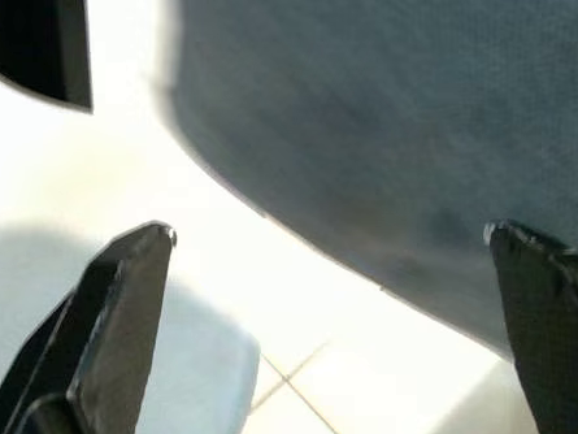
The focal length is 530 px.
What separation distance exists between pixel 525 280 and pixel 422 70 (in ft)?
0.231

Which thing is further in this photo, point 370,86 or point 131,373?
point 370,86

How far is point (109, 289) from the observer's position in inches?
3.22

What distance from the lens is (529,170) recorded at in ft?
0.443

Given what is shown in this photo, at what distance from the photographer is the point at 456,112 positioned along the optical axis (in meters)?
0.147

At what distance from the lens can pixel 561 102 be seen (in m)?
0.122

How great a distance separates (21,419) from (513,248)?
89 mm

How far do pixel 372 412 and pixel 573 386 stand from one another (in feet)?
2.715

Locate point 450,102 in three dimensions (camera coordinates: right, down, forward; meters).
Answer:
(0.045, -0.032, 0.145)

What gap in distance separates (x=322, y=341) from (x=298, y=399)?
0.105 metres

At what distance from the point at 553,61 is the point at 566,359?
0.068m

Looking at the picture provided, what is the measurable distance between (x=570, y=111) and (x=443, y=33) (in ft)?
0.118

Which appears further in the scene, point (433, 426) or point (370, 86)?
point (433, 426)

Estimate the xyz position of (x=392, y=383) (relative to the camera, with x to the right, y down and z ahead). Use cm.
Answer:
(17.2, 27.6, 88.4)

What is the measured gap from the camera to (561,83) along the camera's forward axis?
11.8cm

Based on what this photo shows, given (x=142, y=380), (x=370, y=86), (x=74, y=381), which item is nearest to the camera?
(x=74, y=381)

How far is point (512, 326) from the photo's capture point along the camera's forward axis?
10.0 cm

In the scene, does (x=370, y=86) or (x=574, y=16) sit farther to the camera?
(x=370, y=86)

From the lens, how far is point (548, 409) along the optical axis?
0.279ft

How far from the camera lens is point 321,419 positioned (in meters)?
0.831

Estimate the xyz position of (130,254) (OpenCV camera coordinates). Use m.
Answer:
(-0.027, 0.006, 0.089)

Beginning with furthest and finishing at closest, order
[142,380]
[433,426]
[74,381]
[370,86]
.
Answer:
[433,426], [370,86], [142,380], [74,381]

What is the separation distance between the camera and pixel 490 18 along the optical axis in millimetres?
115
